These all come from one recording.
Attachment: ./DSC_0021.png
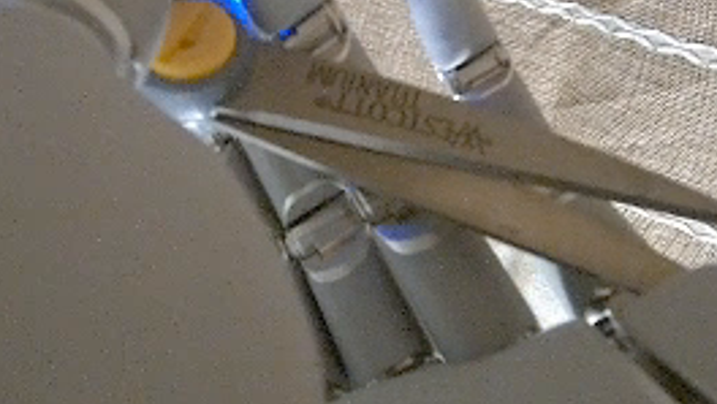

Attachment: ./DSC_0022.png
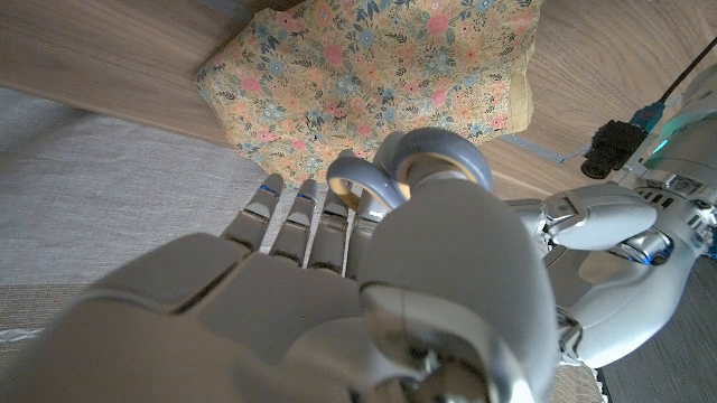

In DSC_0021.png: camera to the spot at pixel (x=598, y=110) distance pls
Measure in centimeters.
44.6
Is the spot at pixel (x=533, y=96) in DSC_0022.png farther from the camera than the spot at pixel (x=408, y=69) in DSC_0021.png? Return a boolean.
False
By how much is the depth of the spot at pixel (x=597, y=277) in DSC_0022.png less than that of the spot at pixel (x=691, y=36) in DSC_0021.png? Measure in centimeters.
20.5
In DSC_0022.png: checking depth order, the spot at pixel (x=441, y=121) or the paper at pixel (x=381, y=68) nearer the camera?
paper at pixel (x=381, y=68)
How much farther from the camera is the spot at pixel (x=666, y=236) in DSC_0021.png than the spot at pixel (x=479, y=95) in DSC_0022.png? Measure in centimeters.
7.3
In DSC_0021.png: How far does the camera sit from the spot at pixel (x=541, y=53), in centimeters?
46.2
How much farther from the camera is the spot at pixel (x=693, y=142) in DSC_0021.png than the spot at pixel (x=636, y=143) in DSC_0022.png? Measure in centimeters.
20.7
